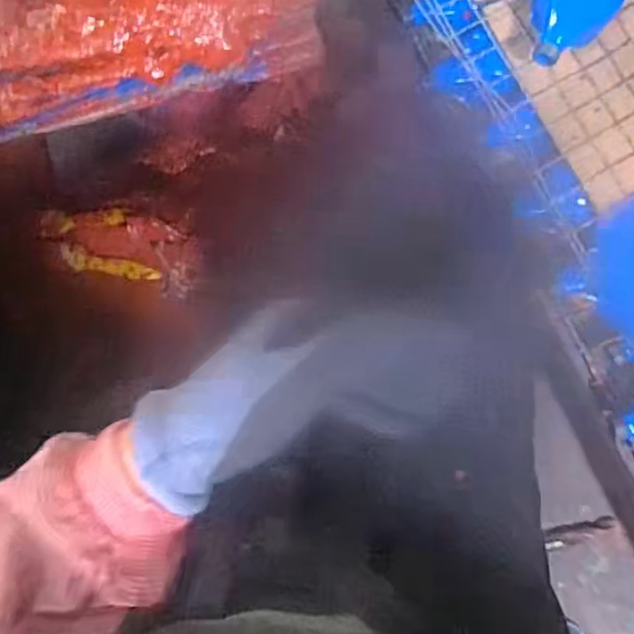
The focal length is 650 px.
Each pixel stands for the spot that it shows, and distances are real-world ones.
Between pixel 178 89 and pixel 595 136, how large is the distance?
1.420 feet

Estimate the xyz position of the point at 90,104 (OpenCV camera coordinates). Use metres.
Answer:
(-0.224, -0.211, 0.620)

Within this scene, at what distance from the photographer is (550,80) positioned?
0.667m

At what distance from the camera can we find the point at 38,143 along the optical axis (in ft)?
2.702

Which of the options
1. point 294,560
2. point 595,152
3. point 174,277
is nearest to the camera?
point 294,560

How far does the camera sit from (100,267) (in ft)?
2.773

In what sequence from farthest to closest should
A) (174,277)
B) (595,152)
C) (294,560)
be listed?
(174,277), (595,152), (294,560)

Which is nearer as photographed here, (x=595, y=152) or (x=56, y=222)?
(x=595, y=152)

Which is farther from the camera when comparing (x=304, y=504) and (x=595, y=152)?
(x=595, y=152)

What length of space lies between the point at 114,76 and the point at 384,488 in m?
0.431

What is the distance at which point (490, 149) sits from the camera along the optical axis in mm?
677

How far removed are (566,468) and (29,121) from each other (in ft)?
2.315

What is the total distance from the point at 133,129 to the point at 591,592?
76.5 centimetres

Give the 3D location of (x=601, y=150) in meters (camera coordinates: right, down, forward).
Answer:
(0.293, -0.173, 0.652)

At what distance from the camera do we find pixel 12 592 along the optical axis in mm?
306

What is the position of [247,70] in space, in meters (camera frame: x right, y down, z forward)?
(-0.071, -0.254, 0.636)

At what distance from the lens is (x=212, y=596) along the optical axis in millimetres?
427

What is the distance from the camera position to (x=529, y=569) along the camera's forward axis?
0.453 metres

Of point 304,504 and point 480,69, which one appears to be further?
point 480,69

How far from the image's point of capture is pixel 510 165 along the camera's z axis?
67.4cm

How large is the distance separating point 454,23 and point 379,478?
0.497m

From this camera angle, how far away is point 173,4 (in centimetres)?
54.0

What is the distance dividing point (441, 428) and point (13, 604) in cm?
26.7
